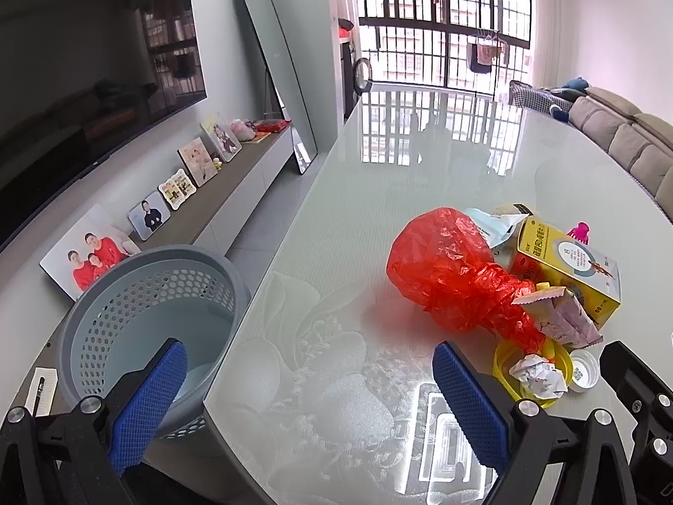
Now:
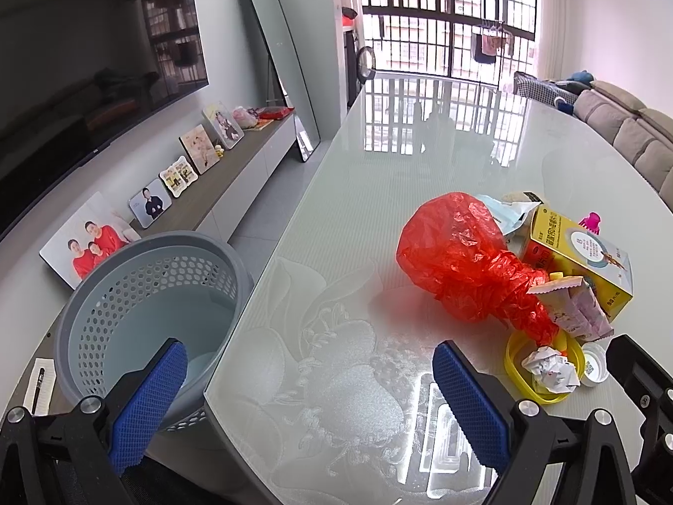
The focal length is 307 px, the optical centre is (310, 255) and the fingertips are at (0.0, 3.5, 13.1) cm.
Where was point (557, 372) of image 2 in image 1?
[543, 379]
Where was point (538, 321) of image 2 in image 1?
[524, 330]
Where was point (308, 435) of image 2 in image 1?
[302, 440]
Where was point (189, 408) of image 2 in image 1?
[188, 416]
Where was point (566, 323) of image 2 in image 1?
[553, 331]
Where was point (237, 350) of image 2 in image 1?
[234, 360]
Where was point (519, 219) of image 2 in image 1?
[508, 231]
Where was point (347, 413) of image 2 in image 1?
[340, 420]
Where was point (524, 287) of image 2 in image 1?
[509, 298]
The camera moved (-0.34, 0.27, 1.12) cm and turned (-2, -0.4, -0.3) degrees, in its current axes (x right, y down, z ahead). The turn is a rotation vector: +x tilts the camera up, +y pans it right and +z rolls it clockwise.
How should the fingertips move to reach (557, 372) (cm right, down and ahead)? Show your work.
In image 1: (543, 379)
Lens distortion: too large to triangulate
Depth by eye ≈ 15.1 cm
Right of the camera ≈ 17.2 cm
Down from the camera ≈ 8.1 cm
Offset = (right, down, depth) - fingertips = (17.2, 8.1, 15.1) - (0.0, 3.5, 13.1) = (17.2, 4.6, 2.0) cm
Would closing now pinch that exact spot? no
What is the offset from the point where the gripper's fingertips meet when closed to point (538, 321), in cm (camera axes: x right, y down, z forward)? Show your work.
In image 1: (524, 330)
Lens distortion: too large to triangulate
Depth by eye ≈ 17.2 cm
Right of the camera ≈ 16.3 cm
Down from the camera ≈ 4.7 cm
Offset = (right, down, depth) - fingertips = (16.3, 4.7, 17.2) - (0.0, 3.5, 13.1) = (16.3, 1.2, 4.1) cm
Would closing now pinch that exact spot? no
